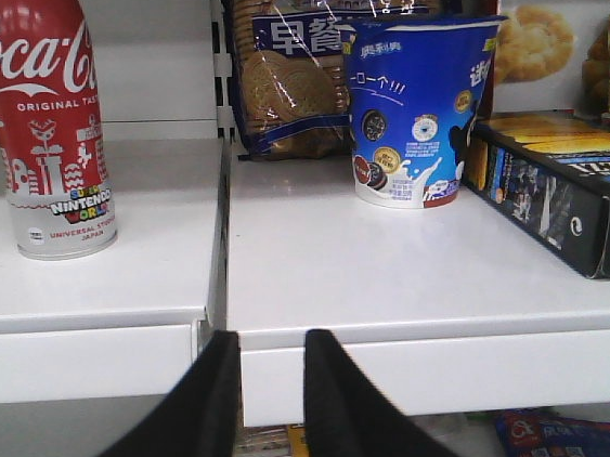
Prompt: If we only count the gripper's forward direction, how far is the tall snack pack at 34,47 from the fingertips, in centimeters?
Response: Around 15.0cm.

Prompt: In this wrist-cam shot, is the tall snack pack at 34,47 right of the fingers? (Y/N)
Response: N.

